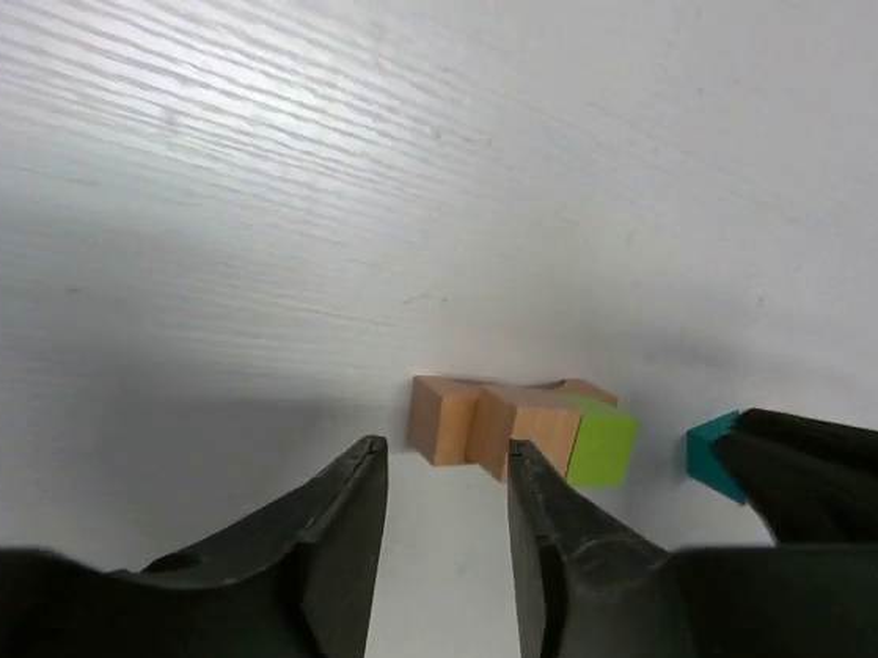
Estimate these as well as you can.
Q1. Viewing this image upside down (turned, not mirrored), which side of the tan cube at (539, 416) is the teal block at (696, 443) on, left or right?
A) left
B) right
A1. A

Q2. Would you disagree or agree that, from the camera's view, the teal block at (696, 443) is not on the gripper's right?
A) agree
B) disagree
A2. B

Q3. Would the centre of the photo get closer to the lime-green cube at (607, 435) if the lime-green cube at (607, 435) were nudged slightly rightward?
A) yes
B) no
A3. B

